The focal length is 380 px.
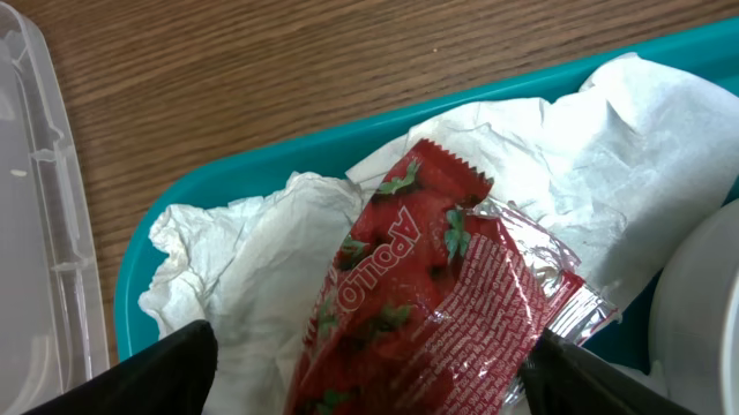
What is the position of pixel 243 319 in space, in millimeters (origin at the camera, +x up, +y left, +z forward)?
(-38, 43, 126)

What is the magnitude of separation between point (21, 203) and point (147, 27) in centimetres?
9.1

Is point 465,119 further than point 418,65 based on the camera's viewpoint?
No

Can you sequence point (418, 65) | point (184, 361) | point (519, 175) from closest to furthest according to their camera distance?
point (184, 361), point (519, 175), point (418, 65)

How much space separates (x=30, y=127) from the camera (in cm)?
15.5

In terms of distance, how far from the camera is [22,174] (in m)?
0.155

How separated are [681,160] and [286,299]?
131mm

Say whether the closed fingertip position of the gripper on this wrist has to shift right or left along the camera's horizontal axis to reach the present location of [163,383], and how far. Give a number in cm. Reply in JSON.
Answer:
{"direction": "left", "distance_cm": 3.9}

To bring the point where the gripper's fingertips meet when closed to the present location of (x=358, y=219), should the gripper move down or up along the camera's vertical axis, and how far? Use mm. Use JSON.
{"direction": "up", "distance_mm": 31}

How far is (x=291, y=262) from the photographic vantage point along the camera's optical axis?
126 mm

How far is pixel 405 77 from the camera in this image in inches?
5.64

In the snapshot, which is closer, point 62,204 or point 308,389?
point 308,389

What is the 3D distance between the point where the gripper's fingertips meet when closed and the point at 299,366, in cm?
2.1

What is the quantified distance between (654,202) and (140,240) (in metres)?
0.170

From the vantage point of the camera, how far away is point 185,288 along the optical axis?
121 mm

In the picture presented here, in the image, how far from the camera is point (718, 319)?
76 mm

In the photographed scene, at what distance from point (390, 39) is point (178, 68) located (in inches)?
3.57

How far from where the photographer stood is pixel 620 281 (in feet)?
0.385

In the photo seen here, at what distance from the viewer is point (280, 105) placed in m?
0.149

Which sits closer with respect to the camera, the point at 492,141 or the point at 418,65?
the point at 492,141

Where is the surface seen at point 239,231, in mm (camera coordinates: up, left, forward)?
(-8, 46, 132)

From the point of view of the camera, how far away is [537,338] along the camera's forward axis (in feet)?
0.273

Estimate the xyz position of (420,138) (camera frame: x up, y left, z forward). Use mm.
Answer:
(21, -15, 112)

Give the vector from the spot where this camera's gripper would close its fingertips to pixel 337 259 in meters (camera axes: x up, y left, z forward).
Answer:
(0.020, 0.008, 0.008)

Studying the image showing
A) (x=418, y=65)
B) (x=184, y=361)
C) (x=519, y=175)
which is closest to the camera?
(x=184, y=361)

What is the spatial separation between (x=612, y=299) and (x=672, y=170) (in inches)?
1.72

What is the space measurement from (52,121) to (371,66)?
13.6 centimetres
